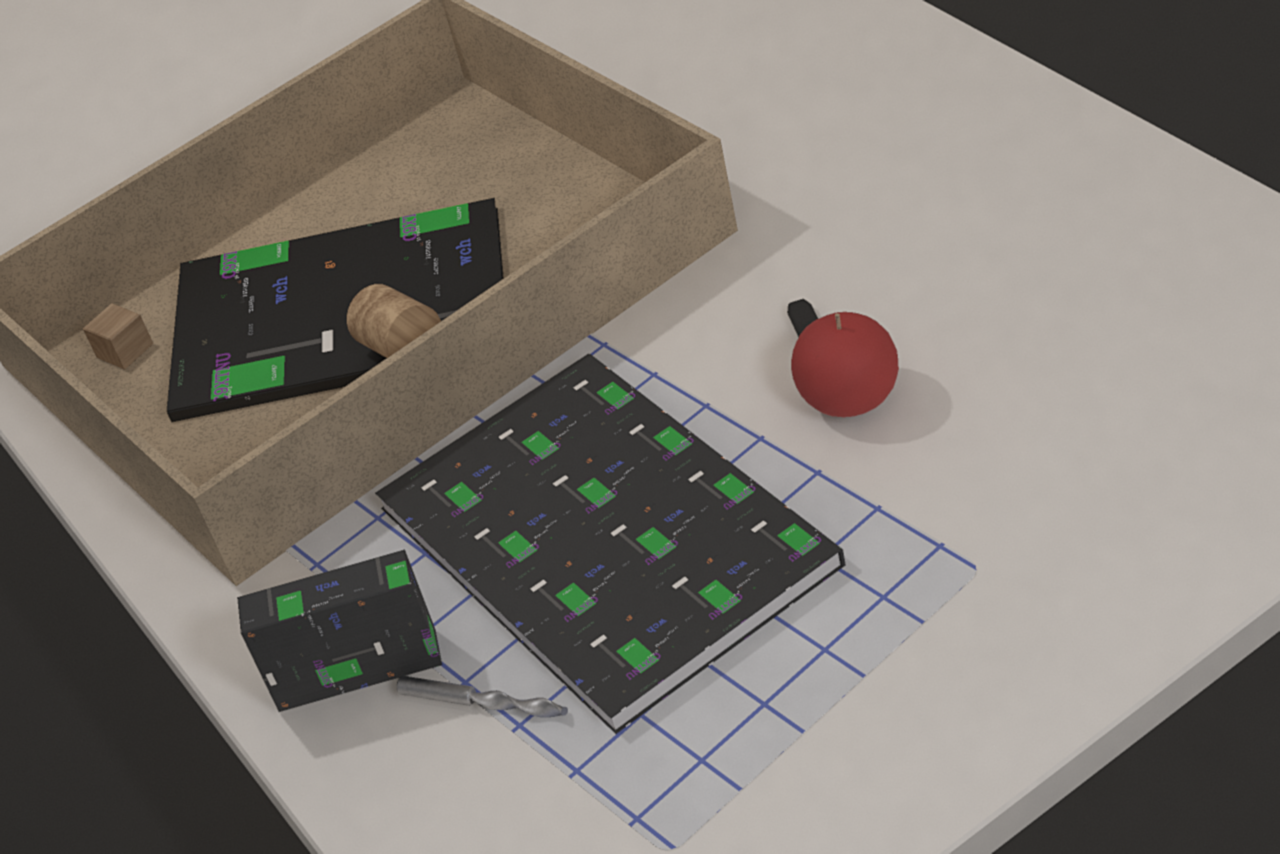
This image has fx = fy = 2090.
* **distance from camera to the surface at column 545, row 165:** 1.45 metres
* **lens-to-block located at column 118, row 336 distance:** 1.36 metres
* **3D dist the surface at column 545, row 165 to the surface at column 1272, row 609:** 0.61 metres
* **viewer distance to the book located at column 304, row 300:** 1.37 metres
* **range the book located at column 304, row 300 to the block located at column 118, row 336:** 0.12 metres
